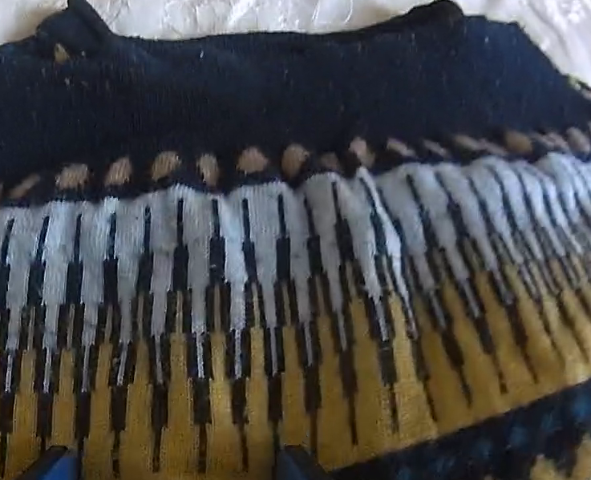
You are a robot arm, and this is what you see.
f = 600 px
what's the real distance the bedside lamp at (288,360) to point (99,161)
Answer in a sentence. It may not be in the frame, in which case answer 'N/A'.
N/A
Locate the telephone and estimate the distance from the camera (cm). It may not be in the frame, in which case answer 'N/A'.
N/A
